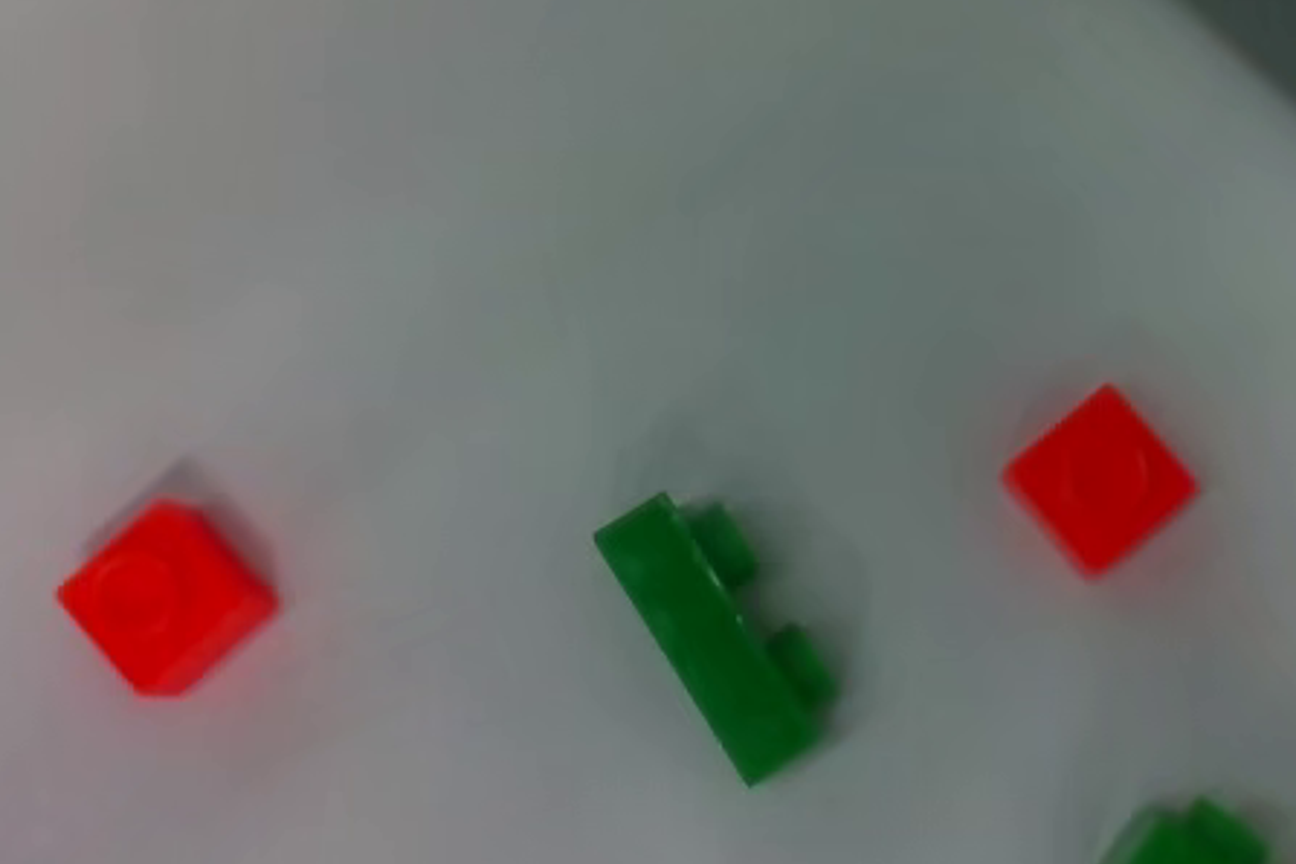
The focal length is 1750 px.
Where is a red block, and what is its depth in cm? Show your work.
Location: (166, 601)
Edge pixels: (114, 542), (219, 657)
Span in pixels = √((219 − 114)² + (657 − 542)²) = 156 px
Actual span ≈ 1.7 cm
Depth = focal length × actual span / span in pixels = 1750 × 1.7 / 156 = 19.1 cm
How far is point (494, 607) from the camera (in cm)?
19.9
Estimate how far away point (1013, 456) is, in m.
0.20
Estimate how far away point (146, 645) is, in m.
0.19
